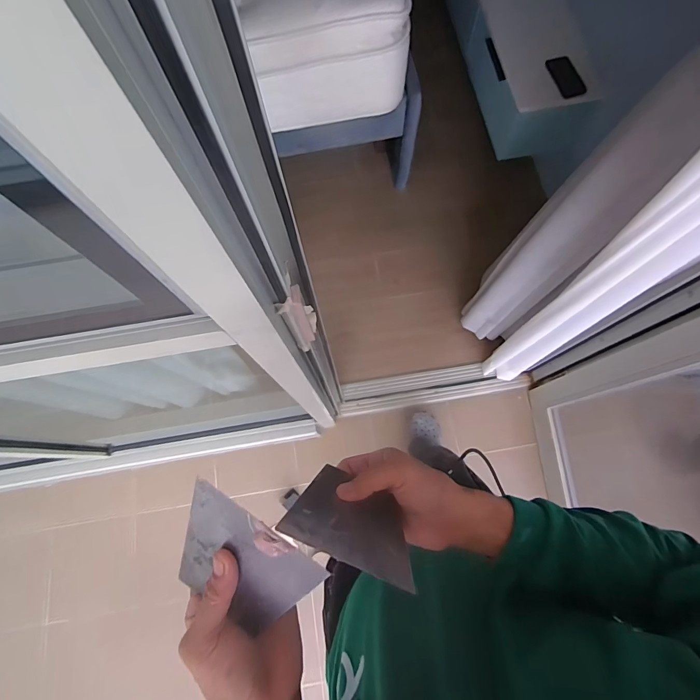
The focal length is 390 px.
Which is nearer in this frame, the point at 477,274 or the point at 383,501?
the point at 383,501

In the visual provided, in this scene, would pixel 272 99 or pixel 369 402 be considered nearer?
pixel 272 99

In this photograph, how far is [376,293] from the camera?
150.6cm

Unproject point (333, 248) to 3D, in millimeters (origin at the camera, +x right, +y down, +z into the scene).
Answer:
(-62, -383, 1472)

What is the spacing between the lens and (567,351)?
117.4 cm

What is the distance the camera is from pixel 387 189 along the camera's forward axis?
1.63 m

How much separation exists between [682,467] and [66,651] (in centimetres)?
216.7

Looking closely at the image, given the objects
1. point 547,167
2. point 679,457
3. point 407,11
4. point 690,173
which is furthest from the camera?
point 547,167

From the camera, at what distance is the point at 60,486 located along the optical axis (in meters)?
1.38

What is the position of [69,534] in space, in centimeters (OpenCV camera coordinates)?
(-91.9, 60.6, 127.5)

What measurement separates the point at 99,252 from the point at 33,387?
89.5 cm

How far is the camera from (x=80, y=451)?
113.9 cm

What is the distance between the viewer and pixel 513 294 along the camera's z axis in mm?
1156

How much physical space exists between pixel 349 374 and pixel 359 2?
1109mm

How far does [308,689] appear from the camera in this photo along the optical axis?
48.4 centimetres

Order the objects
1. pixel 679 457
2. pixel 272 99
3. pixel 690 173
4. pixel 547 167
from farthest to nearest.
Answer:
pixel 547 167
pixel 679 457
pixel 272 99
pixel 690 173

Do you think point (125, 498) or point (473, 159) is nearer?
point (125, 498)

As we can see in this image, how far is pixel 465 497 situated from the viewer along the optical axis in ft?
1.08

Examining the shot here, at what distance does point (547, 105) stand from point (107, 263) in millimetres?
1395

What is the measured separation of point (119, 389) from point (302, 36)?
110.5cm

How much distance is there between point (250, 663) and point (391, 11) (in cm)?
133.4

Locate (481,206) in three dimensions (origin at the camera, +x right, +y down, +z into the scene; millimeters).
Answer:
(506, -552, 1491)

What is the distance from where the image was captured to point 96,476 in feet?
4.44
